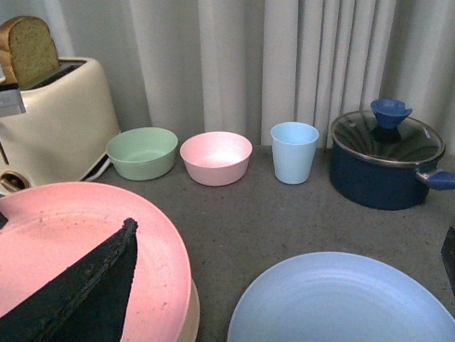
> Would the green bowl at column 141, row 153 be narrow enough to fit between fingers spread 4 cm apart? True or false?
False
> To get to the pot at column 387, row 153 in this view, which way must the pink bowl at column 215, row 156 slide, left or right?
Right
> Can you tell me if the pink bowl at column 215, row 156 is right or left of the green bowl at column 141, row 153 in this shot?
Right
